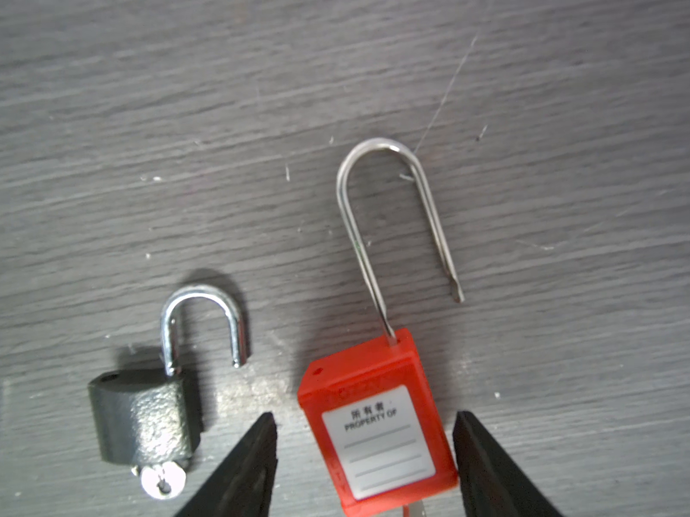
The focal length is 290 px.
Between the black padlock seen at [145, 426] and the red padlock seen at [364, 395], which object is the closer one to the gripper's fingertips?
red padlock
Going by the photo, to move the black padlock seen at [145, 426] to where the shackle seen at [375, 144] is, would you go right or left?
right
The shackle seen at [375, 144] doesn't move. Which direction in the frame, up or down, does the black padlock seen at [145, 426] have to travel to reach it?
up
